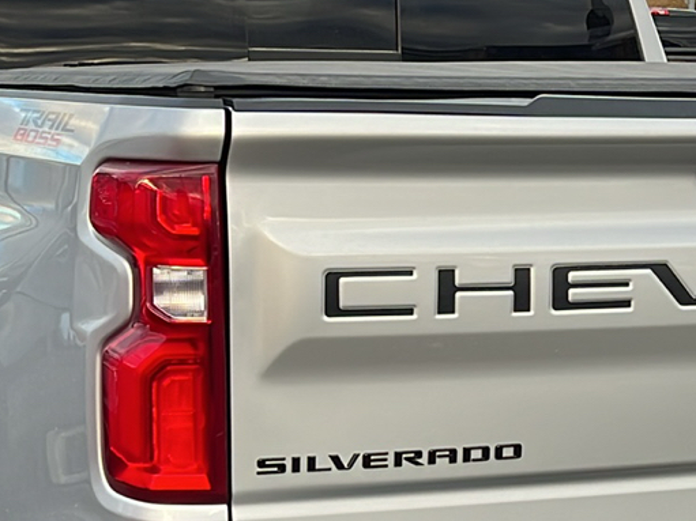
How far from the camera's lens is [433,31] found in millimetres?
4844

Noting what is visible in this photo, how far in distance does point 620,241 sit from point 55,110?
0.90 metres

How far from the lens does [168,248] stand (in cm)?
260

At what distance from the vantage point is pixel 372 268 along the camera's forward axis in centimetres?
263

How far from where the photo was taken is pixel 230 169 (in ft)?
8.47

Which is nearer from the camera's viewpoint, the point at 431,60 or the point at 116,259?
the point at 116,259

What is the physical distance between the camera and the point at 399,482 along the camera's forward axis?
2.70 meters

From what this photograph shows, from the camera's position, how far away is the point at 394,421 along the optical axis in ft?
8.78

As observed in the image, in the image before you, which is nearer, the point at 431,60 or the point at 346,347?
the point at 346,347

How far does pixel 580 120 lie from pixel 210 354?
642 millimetres

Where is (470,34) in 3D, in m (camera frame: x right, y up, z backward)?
(0.32, 0.58, -4.88)

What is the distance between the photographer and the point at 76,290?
2.72 m

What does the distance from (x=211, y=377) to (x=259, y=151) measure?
0.32 metres

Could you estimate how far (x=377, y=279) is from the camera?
263 cm

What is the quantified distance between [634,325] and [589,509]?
0.95 feet

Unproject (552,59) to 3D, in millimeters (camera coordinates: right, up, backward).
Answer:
(543, 533, -4979)

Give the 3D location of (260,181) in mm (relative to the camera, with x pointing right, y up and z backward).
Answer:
(-118, 107, -2594)

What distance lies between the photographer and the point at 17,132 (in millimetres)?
3121

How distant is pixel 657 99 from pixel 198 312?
771mm

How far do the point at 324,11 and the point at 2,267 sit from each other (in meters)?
1.88
